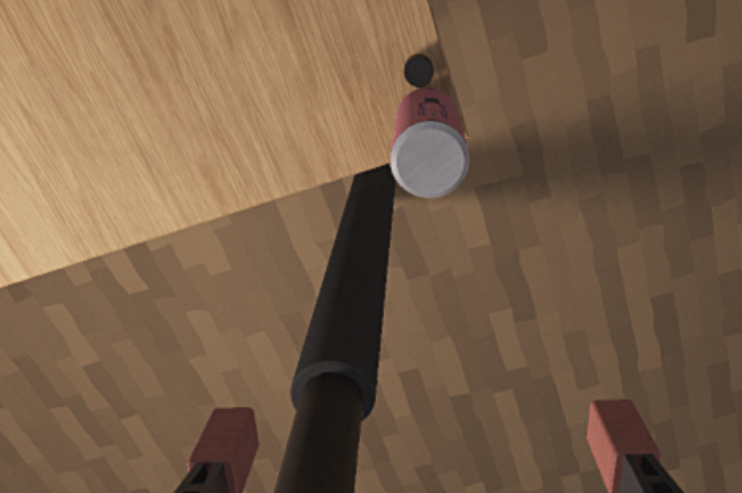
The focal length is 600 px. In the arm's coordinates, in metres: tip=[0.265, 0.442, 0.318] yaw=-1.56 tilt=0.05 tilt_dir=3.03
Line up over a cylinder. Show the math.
Cylinder: at (417, 70)
Where the gripper would land: (417, 138)
Gap right in the image ≈ 0.000 m
Gap up in the image ≈ 0.027 m
Image right, in the arm's axes = (cos(yaw), sin(yaw)) = (cos(-1.56), sin(-1.56)) = (0.011, -1.000)
Image up, in the arm's axes = (-sin(yaw), cos(yaw)) = (1.000, 0.011)
Move = gap right × image right + gap up × image up = 0.000 × (0.011, -1.000) + 0.027 × (1.000, 0.011) = (0.027, 0.000) m
Goal = tip + move = (0.265, 0.442) + (0.027, 0.000) = (0.292, 0.442) m
Distance to move = √(0.027² + 0.000²) = 0.027 m
Lined up to begin with (within 0.02 m)? 0.027 ≥ 0.02, so no
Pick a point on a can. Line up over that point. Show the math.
Can: at (429, 143)
Where the gripper would land: (417, 138)
Gap right in the image ≈ 0.007 m
Gap up in the image ≈ -0.004 m
Image right, in the arm's axes = (cos(yaw), sin(yaw)) = (cos(-1.56), sin(-1.56)) = (0.011, -1.000)
Image up, in the arm's axes = (-sin(yaw), cos(yaw)) = (1.000, 0.011)
Move = gap right × image right + gap up × image up = 0.007 × (0.011, -1.000) + (-0.004) × (1.000, 0.011) = (-0.004, -0.007) m
Goal = tip + move = (0.265, 0.442) + (-0.004, -0.007) = (0.261, 0.435) m
Distance to move = √((-0.004)² + (-0.007)²) = 0.008 m
Lined up to begin with (within 0.02 m)? 0.008 < 0.02, so yes
